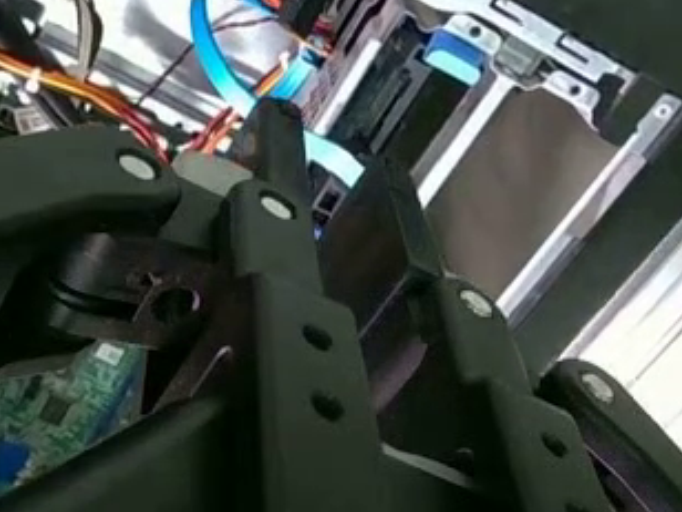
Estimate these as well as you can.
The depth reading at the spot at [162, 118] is 42.6 centimeters.
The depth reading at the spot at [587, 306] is 28.4 centimeters.
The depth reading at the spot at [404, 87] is 26.6 centimeters.
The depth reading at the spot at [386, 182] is 15.2 centimeters.
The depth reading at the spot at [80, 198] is 9.8 centimeters.
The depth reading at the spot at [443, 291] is 13.1 centimeters.
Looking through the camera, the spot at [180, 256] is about 11.5 centimeters away.
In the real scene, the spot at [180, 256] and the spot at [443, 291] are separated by 4.0 centimeters, point to point.
